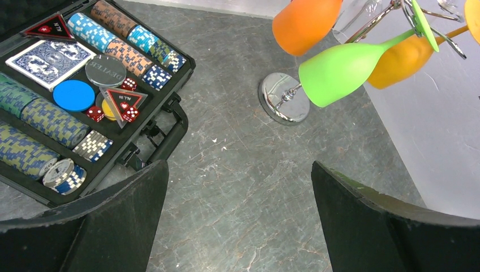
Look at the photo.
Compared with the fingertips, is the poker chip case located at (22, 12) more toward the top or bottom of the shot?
top
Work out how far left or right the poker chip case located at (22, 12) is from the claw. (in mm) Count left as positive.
319
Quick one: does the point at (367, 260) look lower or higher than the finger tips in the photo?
lower
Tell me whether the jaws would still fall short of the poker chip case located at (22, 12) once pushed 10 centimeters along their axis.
yep
